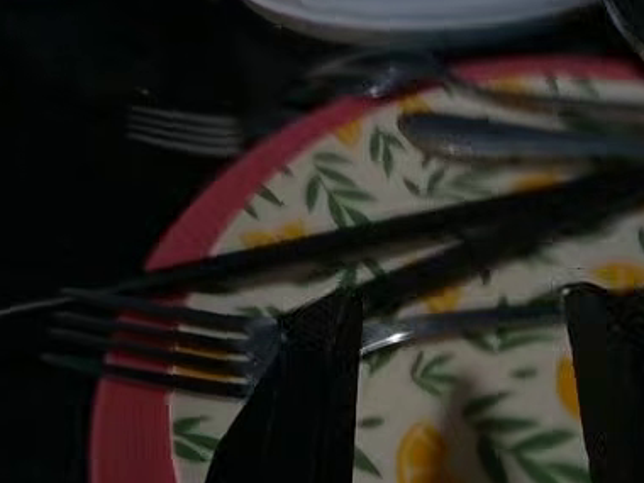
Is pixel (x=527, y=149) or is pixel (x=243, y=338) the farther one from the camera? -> pixel (x=527, y=149)
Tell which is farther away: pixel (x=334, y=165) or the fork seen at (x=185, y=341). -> pixel (x=334, y=165)
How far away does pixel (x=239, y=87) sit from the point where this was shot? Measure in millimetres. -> approx. 291 millimetres
